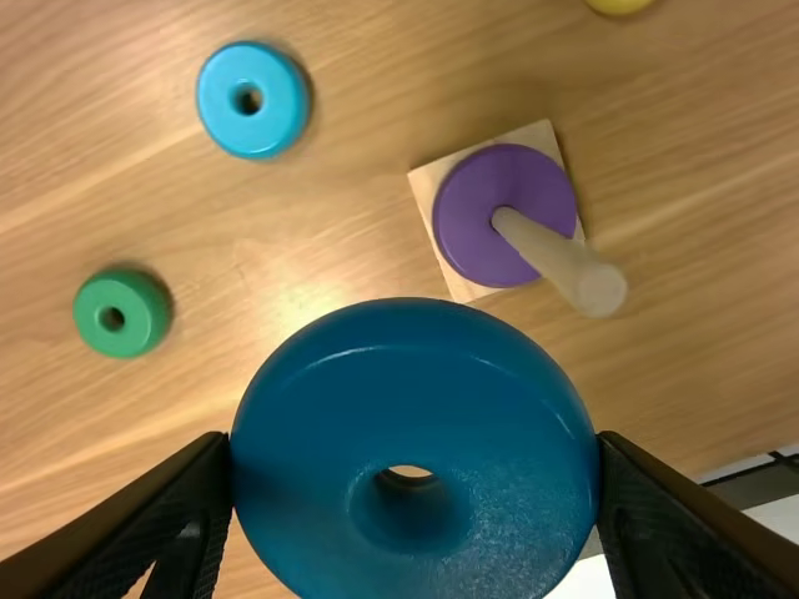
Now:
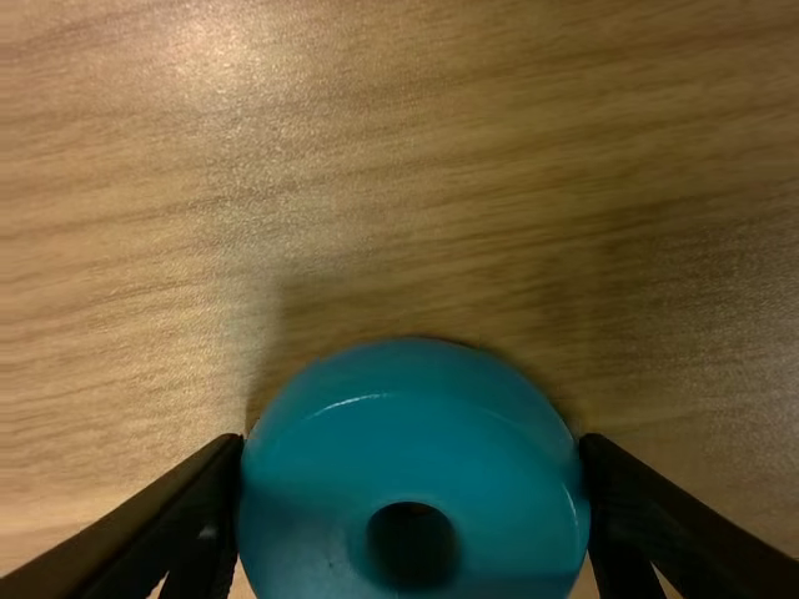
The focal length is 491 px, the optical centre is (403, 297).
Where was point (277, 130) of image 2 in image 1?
out of view
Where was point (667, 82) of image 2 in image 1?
out of view
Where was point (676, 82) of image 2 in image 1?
out of view
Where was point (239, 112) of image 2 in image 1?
out of view
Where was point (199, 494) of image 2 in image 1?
on the gripper
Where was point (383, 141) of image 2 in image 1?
out of view
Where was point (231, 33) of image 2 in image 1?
out of view
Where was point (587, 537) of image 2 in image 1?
on the gripper
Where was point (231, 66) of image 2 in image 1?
out of view
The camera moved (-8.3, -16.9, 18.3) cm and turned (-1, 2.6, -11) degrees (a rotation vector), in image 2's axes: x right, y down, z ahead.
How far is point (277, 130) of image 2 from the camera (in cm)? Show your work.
Same point in image 1: out of view, so can't triangulate
Depth ~ 8.2 cm
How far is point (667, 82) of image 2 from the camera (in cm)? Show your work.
Same point in image 1: out of view, so can't triangulate
Depth ~ 7.8 cm
